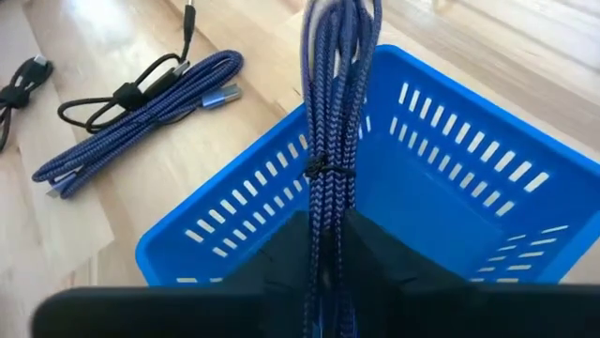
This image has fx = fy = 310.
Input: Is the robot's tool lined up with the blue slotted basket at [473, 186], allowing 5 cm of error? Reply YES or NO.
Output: NO.
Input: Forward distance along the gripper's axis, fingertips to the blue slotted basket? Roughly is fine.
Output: 5 cm along the approach axis.
